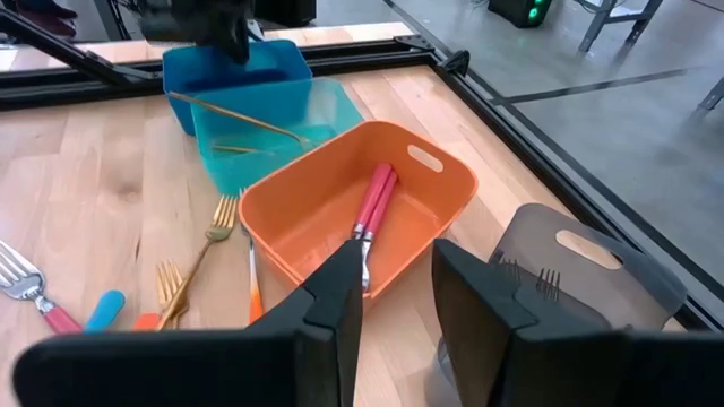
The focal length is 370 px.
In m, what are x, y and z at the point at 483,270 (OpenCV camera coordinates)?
(0.028, 0.015, 0.083)

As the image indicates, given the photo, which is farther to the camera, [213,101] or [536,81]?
[536,81]

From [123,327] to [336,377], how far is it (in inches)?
12.79

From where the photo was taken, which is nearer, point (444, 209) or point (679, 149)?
point (444, 209)

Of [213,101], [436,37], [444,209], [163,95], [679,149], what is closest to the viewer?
[444,209]

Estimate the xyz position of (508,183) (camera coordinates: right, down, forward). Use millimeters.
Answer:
(193, -26, 473)

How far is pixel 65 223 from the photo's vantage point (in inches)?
14.82

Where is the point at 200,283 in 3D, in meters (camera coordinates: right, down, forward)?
(-0.148, 0.075, 0.344)

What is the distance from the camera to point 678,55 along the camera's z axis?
2.894m

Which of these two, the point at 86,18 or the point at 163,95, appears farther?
the point at 86,18

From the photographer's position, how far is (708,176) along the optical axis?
74.32 inches

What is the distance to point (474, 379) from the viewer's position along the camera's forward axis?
7.8 centimetres

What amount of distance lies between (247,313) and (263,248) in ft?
0.253

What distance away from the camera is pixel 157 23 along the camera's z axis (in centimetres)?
31.8

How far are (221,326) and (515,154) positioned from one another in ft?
1.409

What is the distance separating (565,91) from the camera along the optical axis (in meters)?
2.415

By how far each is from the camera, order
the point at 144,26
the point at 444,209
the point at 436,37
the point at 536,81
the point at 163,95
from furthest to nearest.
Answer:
the point at 436,37 > the point at 536,81 > the point at 163,95 > the point at 444,209 > the point at 144,26

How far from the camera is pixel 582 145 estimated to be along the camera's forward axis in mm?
2007

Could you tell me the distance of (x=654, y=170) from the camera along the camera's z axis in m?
1.893

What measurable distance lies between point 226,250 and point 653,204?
2029 mm

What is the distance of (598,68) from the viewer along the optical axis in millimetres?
2679

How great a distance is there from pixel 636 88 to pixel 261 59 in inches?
112.99

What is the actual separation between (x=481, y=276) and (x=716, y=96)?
3266 millimetres
